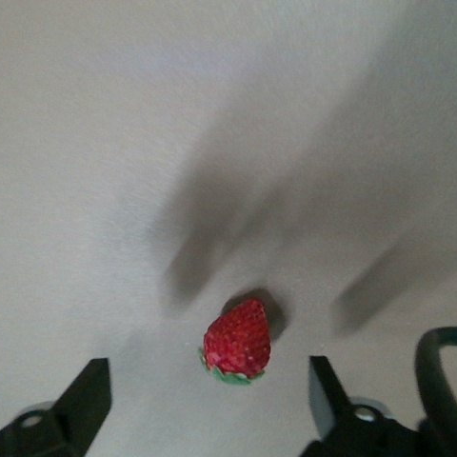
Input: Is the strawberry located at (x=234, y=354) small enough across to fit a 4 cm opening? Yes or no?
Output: yes
